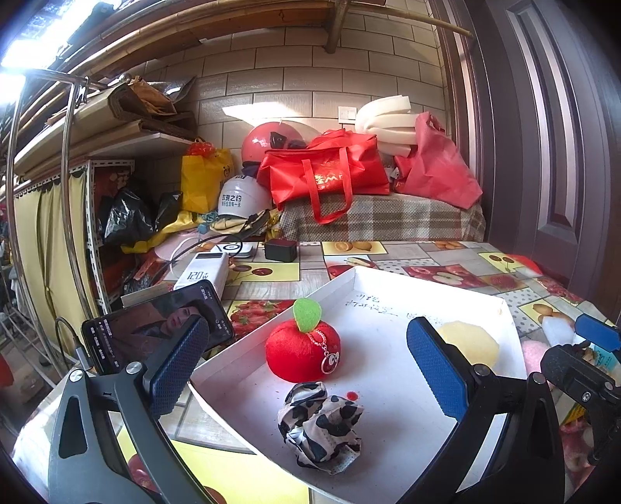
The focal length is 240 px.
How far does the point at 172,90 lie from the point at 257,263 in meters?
0.934

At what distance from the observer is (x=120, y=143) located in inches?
21.27

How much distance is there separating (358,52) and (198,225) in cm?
109.3

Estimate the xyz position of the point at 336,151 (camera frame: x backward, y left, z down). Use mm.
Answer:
(-699, -91, -321)

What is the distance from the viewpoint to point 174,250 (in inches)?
30.25

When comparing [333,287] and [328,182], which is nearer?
[333,287]

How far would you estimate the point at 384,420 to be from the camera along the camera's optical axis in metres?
0.153

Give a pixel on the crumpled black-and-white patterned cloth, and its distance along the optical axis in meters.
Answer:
(319, 425), 0.109 meters

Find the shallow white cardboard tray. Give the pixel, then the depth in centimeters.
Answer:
[500,306], 25.3 centimeters

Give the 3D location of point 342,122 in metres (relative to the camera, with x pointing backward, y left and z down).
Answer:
(-0.956, -0.159, -0.595)

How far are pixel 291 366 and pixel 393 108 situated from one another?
0.846m

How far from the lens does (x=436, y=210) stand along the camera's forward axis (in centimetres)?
70.2

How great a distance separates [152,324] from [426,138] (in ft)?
2.775

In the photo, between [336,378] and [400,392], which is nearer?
[400,392]

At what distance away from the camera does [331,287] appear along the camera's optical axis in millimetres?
325

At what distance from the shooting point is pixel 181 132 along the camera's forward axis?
30.32 inches

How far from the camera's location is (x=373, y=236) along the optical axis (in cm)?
76.0

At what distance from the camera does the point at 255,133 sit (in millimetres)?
796

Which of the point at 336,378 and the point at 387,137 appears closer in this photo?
the point at 336,378

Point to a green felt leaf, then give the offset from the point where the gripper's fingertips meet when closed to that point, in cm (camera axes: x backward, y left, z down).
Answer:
(307, 315), offset (-8.6, -0.1, 2.2)
